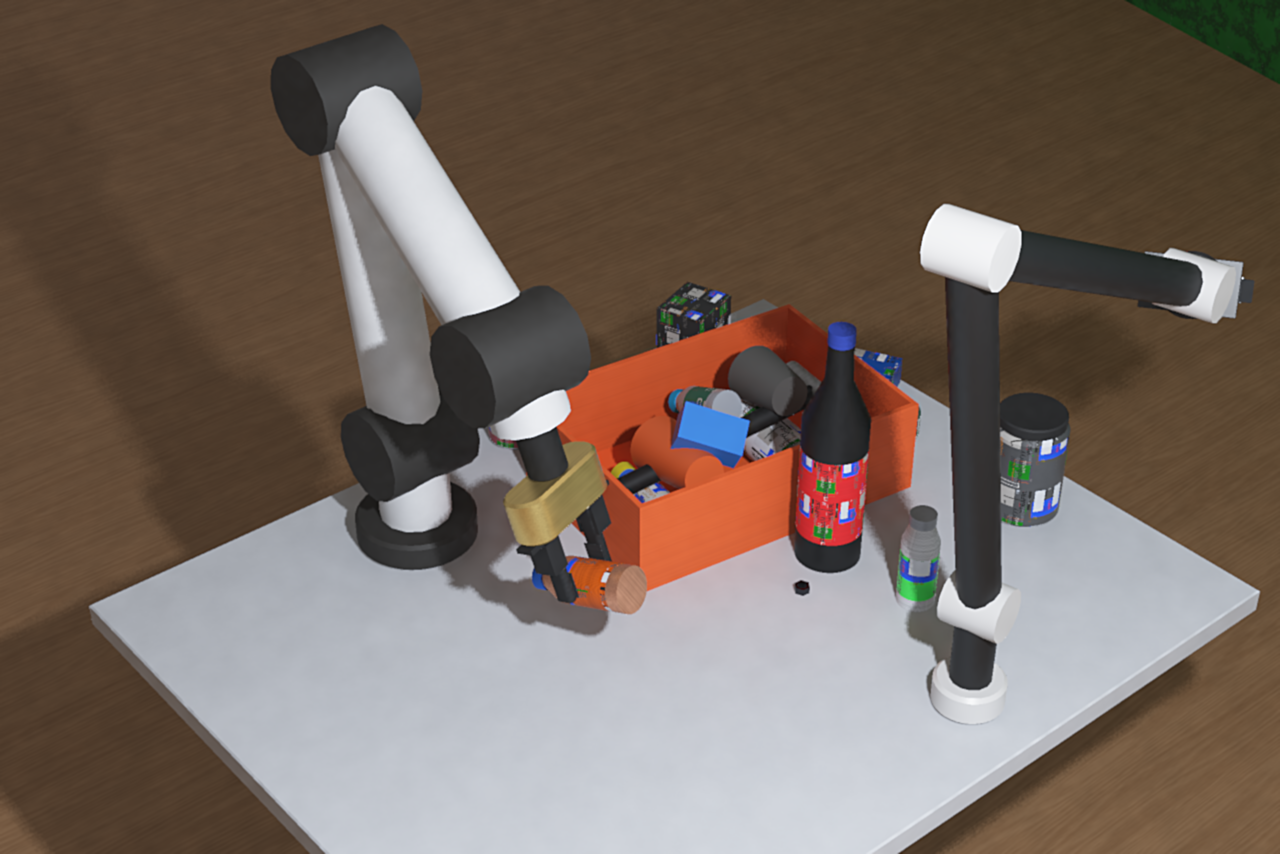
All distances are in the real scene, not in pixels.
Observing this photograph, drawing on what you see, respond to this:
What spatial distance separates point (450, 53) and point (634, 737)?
3153mm

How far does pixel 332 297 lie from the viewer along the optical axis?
13.239 ft

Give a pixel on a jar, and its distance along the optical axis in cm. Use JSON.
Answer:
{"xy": [1032, 457], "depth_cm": 231.6}

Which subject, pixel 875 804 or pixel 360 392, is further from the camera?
pixel 360 392

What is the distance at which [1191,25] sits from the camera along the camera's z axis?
5036mm

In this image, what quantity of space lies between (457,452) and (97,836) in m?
0.97

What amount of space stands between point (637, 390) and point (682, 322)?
0.352 feet

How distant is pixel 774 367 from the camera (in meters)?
2.40

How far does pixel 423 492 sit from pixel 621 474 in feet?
0.82

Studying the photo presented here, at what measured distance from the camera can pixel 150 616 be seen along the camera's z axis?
7.378ft

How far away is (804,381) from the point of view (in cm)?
243.9

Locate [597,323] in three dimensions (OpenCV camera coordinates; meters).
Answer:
(-0.082, -0.200, 3.957)

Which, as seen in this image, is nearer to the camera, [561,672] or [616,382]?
[561,672]

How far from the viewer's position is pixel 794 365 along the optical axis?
2.46 metres

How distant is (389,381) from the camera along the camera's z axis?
2.21m

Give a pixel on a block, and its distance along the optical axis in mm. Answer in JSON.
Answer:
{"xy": [711, 433], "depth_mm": 2311}

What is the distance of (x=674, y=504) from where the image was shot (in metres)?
2.24

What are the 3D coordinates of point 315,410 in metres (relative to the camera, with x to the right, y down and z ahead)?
(-0.588, -0.030, 3.714)

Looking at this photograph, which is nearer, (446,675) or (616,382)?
(446,675)
